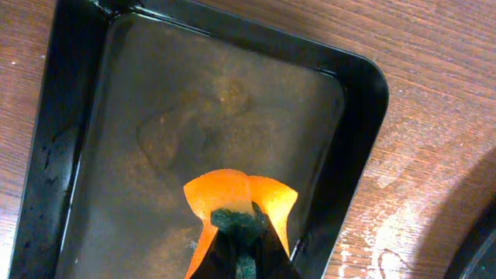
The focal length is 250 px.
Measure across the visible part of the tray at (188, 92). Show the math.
Actual size ≈ 18.8 cm
Edges: (37, 128), (357, 183)
Size in the image = √((357 - 37)² + (183 - 128)²) = 325 px
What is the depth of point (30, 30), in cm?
16.9
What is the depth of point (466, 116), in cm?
19.2
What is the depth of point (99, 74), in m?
0.172
